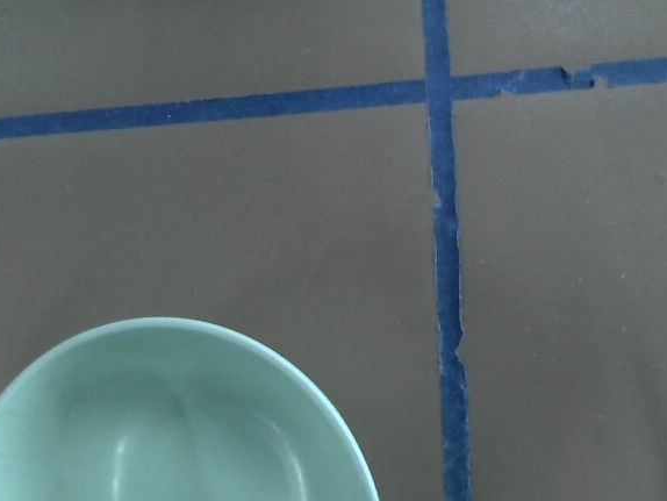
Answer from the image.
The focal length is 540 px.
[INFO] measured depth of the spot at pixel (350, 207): 8.5 inches.
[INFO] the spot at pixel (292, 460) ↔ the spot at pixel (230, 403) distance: 1.2 inches.
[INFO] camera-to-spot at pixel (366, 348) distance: 8.1 inches.
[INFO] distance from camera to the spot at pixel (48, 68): 9.6 inches.
